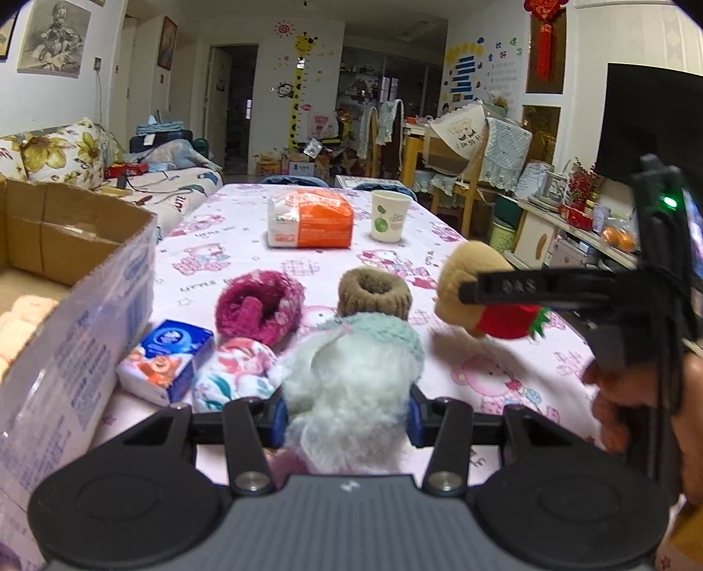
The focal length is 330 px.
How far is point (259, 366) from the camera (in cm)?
19.1
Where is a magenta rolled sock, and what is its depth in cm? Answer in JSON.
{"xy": [259, 307], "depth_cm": 24.6}
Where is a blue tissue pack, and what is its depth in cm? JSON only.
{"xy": [166, 355], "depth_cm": 20.1}
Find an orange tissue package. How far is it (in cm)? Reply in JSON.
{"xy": [309, 217], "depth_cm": 44.5}
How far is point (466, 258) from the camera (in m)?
0.248
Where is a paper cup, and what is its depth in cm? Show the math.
Pixel: (389, 214)
Endpoints: (370, 215), (405, 218)
Apparent span = sqrt((405 - 370)^2 + (218 - 215)^2) = 35 px
Actual span ≈ 5.7 cm
Distance = focal length * actual span / apparent span = 330 * 5.7 / 35 = 53.7 cm
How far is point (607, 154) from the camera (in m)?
1.135
